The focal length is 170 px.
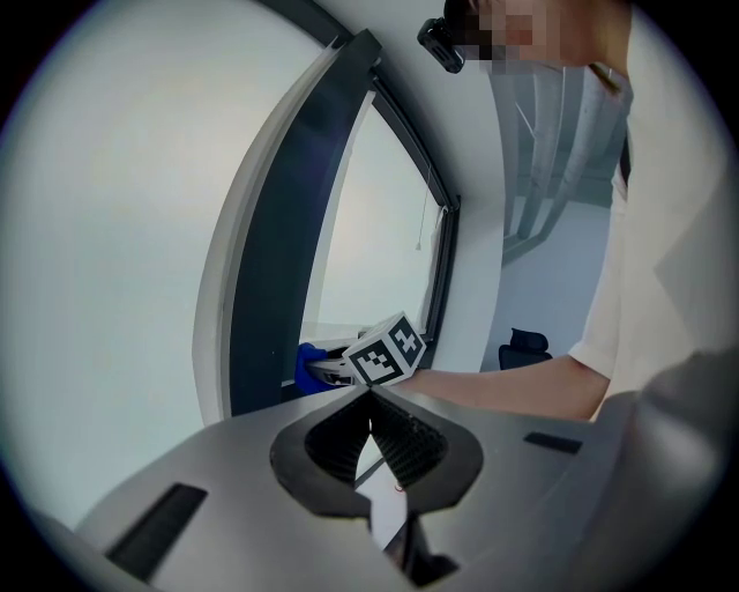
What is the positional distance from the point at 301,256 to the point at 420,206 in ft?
2.285

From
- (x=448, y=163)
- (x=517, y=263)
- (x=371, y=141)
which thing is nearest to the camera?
(x=371, y=141)

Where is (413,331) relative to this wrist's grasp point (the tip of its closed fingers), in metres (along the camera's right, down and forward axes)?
(0.053, -0.007, 0.123)

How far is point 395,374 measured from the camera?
0.637 ft

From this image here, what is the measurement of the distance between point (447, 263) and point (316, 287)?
779 millimetres

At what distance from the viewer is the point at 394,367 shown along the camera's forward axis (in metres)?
0.193

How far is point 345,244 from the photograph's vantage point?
42.9 cm

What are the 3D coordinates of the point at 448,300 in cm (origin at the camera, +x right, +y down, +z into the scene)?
(43.7, 1.2, 91.7)

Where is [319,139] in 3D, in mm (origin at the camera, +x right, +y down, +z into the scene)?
(-75, -237, 202)

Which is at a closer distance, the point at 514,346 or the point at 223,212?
the point at 223,212

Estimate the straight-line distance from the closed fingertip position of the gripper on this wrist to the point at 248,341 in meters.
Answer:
0.171

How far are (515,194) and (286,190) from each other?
1.540 metres

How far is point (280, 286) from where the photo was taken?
0.689 ft

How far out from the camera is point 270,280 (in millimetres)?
198

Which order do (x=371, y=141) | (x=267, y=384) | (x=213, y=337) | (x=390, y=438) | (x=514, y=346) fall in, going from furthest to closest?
(x=514, y=346), (x=371, y=141), (x=267, y=384), (x=213, y=337), (x=390, y=438)

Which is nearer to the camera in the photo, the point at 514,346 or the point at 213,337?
the point at 213,337

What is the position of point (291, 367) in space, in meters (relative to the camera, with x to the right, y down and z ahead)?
(-0.129, 0.114, 0.262)

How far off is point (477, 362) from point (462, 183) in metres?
0.970

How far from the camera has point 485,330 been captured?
78.7 centimetres

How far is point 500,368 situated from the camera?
1.032m

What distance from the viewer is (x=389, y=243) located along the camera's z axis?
583 millimetres

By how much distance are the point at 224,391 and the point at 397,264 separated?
61.3 centimetres

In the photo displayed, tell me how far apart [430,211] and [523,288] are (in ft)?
4.837

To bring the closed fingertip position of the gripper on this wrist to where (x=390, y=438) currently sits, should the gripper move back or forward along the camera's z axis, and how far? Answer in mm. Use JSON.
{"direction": "back", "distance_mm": 29}

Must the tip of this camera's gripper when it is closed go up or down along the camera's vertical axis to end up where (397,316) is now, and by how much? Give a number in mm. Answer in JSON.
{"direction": "up", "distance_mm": 29}

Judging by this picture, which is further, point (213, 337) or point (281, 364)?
point (281, 364)

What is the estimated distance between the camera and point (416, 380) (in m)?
0.199
